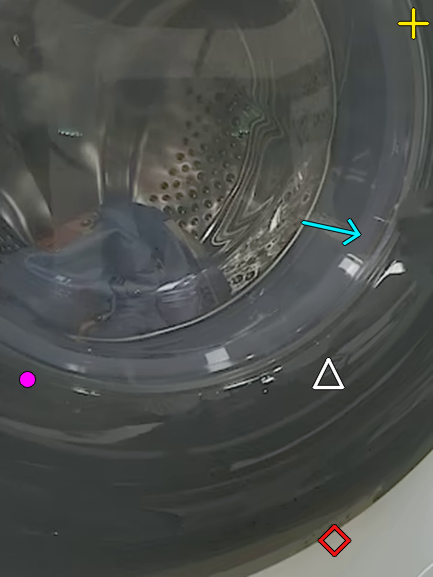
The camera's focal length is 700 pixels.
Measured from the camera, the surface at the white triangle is 38.8 cm away.
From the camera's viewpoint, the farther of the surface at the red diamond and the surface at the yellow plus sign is the surface at the red diamond.
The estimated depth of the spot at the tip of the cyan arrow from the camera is 41.1 cm.
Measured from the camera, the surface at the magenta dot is 34.2 cm away.
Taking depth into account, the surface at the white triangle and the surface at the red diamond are 12.8 cm apart.
